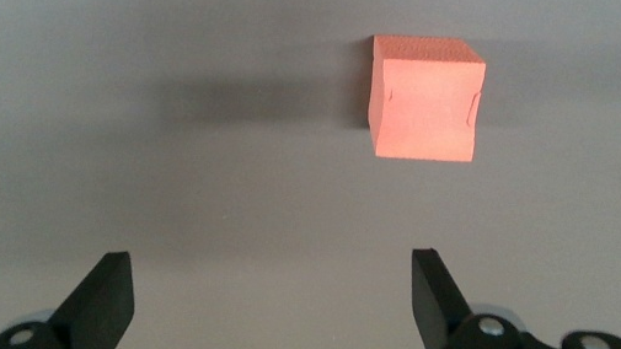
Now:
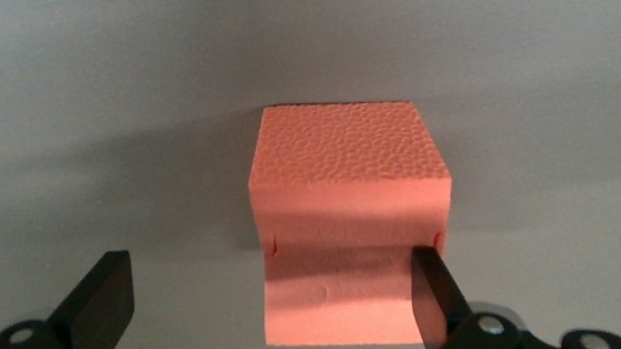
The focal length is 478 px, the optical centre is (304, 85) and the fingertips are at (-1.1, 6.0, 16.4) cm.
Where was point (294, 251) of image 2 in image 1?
[400, 98]
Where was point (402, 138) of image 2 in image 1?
[457, 50]
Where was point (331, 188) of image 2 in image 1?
[424, 64]
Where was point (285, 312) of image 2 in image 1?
[393, 136]
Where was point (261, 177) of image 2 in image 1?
[387, 58]
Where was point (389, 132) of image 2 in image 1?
[450, 48]
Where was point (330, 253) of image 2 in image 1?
[420, 101]
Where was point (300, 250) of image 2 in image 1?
[404, 98]
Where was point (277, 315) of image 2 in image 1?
[388, 138]
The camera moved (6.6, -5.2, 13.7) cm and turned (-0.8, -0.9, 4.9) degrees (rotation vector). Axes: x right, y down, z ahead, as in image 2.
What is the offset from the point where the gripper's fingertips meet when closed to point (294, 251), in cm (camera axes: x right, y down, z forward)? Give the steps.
Match in image 1: (400, 98)
Lens distortion: small
Corrected for the turn = (400, 98) rotated by (0.8, 0.9, -4.9) degrees = (408, 83)
Parallax in y = 83 − 251 = -168 px
Pixels from centre = 83 − 85 = -2 px
Depth = (focal length × move down − pixels from centre × move ahead) / parallax = (478 × (-5.2) − (-2) × 13.7) / (-168) = (-2485.6 − (-27.4)) / (-168) = -2458.2 / (-168) = 14.6 cm
Right of the camera = (x − centre x) × depth / focal length = (294 − 304) × 14.6 / 478 = -0.3 cm
Down from the camera = (y − centre y) × depth / focal length = (251 − 85) × 14.6 / 478 = 5.1 cm
From the fingertips = (right, down, depth) − fingertips = (-0.3, 5.1, 14.6) − (-1.1, 6.0, 16.4) = (0.8, -0.9, -1.8) cm
Would closing now pinch that exact spot? maybe
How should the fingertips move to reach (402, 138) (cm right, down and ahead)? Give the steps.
Match in image 1: (457, 50)
Lens distortion: small
Corrected for the turn = (457, 50) rotated by (0.8, 0.9, -4.9) degrees = (462, 30)
Parallax in y = 30 − 138 = -108 px
Pixels from centre = 30 − 85 = -55 px
Depth = (focal length × move down − pixels from centre × move ahead) / parallax = (478 × (-5.2) − (-55) × 13.7) / (-108) = (-2485.6 − (-753.5)) / (-108) = -1732.1 / (-108) = 16.0 cm
Right of the camera = (x − centre x) × depth / focal length = (402 − 304) × 16.0 / 478 = 3.3 cm
Down from the camera = (y − centre y) × depth / focal length = (138 − 85) × 16.0 / 478 = 1.8 cm
From the fingertips = (right, down, depth) − fingertips = (3.3, 1.8, 16.0) − (-1.1, 6.0, 16.4) = (4.4, -4.2, -0.4) cm
Would closing now pinch that exact spot? no
